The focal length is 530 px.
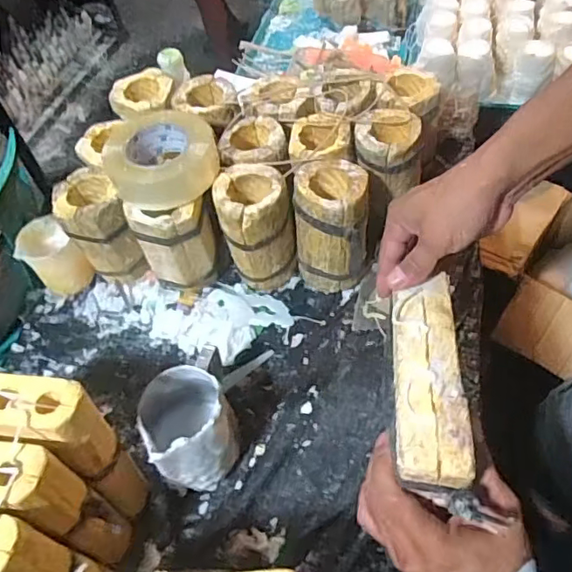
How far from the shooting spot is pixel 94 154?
2.297ft

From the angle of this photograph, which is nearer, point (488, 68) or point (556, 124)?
point (556, 124)

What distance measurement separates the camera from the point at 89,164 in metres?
0.693

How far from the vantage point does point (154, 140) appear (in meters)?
0.670

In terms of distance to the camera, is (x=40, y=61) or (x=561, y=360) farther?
(x=40, y=61)

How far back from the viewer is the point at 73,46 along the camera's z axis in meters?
2.216

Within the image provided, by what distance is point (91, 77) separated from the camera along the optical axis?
7.210 feet

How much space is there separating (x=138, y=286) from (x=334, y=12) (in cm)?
76.2

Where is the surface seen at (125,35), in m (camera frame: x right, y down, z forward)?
(-0.722, -1.133, 2.341)

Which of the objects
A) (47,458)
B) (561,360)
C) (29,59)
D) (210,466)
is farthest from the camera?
(29,59)

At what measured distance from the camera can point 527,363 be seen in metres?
0.817

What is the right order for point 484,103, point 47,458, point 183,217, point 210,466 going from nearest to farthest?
point 47,458 → point 210,466 → point 183,217 → point 484,103

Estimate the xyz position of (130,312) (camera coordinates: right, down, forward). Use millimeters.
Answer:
(-207, 32, 742)

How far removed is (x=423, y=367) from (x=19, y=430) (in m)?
0.326

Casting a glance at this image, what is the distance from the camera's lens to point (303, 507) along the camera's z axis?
584mm

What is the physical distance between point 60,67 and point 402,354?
7.330ft

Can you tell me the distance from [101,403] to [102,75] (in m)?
1.937

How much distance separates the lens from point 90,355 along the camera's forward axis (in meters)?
0.716

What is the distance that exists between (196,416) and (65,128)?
179.0 centimetres

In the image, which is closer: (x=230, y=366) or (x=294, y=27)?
(x=230, y=366)

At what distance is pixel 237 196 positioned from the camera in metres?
0.654

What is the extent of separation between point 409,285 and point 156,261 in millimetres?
379

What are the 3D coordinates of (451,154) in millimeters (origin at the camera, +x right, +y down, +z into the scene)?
(273, -218, 838)
